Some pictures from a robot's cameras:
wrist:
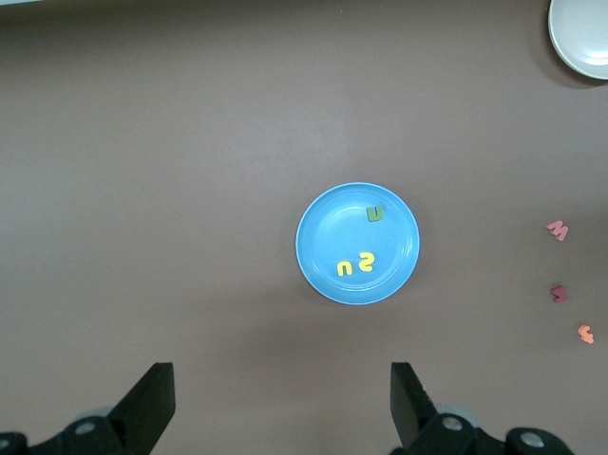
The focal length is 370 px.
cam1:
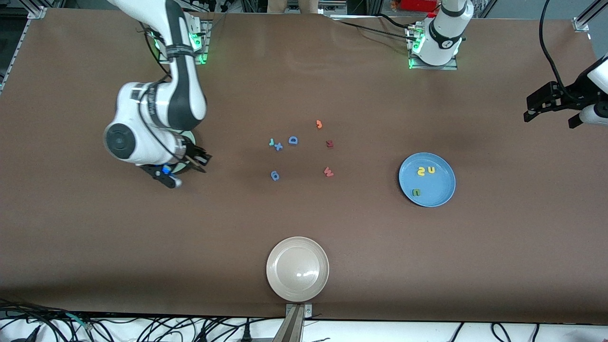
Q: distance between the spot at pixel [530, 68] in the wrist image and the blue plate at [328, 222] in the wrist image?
approximately 0.412 meters

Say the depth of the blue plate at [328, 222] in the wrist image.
approximately 0.602 meters

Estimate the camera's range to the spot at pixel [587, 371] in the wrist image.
approximately 0.634 meters

